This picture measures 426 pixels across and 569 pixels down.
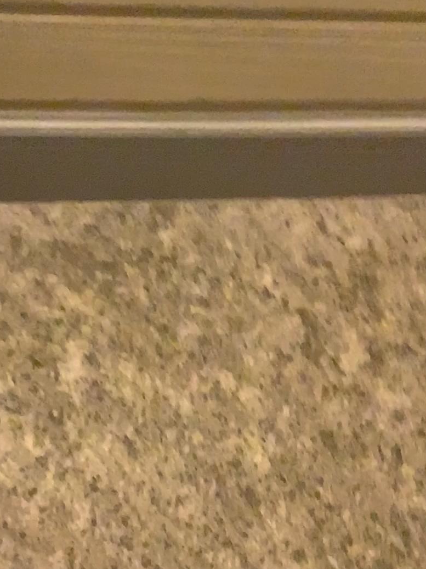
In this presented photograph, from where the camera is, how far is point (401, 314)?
274 cm

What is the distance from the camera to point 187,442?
2157 mm

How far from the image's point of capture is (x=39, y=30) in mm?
2755

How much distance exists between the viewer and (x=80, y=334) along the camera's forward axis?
2.48 metres

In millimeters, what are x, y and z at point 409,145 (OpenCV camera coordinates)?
(702, -495, 3203)

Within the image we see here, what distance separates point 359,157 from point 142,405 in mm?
1396

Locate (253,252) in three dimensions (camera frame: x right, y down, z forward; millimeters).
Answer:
(133, -105, 2943)

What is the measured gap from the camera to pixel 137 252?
9.40 ft

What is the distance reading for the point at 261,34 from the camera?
2895mm

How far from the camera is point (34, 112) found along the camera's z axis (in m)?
2.88

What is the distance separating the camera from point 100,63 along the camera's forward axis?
112 inches

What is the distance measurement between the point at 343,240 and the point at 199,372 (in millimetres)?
922

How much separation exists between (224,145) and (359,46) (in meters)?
0.55

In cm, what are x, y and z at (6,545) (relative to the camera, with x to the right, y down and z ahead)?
(-44, 56, 183)

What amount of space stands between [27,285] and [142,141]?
2.25 feet

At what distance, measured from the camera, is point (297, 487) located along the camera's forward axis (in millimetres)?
2073
